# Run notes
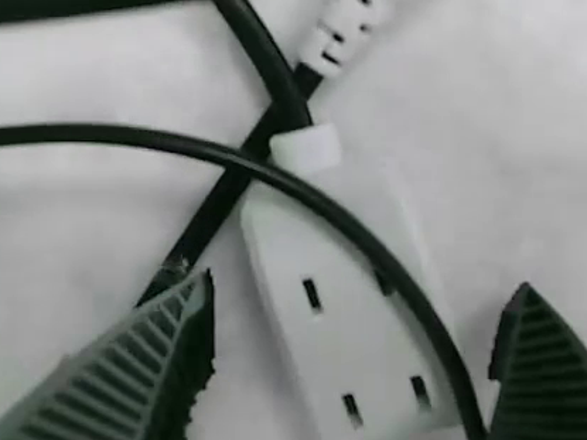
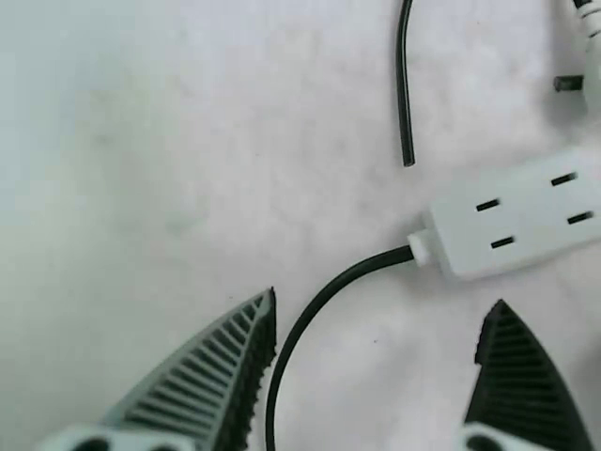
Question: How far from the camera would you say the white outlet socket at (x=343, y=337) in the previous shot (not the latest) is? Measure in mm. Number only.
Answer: 107

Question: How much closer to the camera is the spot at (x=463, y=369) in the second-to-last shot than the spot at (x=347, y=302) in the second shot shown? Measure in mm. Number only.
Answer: 48

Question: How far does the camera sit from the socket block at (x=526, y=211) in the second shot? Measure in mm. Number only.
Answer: 127

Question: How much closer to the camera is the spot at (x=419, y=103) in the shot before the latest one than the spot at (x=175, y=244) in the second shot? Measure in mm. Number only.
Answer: 55

